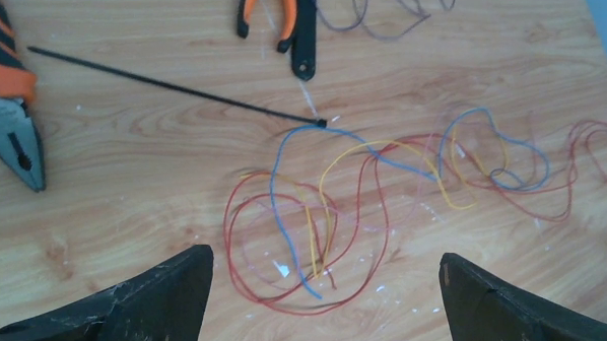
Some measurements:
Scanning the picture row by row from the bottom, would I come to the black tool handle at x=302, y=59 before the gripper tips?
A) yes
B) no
B
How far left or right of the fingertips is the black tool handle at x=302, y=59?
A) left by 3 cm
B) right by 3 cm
A
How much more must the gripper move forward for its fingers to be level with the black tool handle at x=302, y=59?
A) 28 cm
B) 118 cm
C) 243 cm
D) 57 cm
A
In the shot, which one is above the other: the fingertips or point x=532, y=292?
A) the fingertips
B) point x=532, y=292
A
